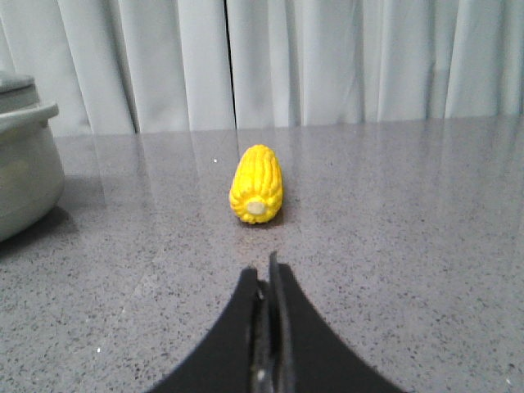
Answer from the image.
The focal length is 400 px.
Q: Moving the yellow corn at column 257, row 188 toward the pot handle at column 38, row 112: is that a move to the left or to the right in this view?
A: left
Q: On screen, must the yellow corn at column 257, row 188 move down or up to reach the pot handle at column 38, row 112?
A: up
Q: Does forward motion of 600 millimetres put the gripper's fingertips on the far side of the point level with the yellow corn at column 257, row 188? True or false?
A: true
